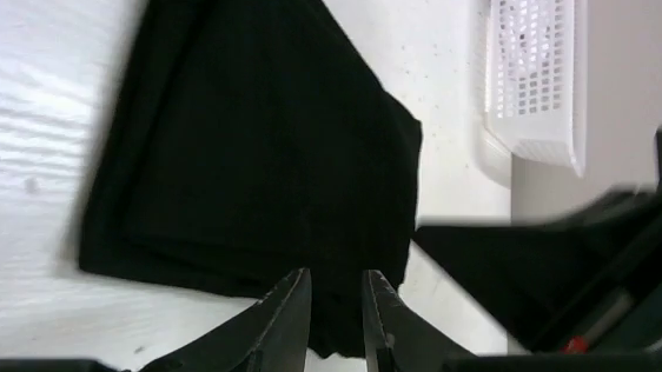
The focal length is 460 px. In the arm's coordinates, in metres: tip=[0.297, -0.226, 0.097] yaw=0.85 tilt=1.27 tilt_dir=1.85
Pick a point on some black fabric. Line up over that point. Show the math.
Black fabric: pixel (260, 157)
Going straight down, the gripper lands at: (175, 275)
Gap right in the image ≈ 0.042 m
Gap up in the image ≈ 0.055 m
Image right, in the arm's axes = (cos(yaw), sin(yaw)) = (cos(0.85), sin(0.85)) = (0.660, 0.751)
Image up, in the arm's axes = (-sin(yaw), cos(yaw)) = (-0.751, 0.660)
Move = gap right · image right + gap up · image up = 0.042 · (0.660, 0.751) + 0.055 · (-0.751, 0.660) = (-0.014, 0.068) m
Target = tip + move = (0.297, -0.226) + (-0.014, 0.068) = (0.283, -0.158) m
Length of the move = √((-0.014)² + 0.068²) = 0.069 m
Lined up to begin with (within 0.02 m)? 0.069 ≥ 0.02, so no
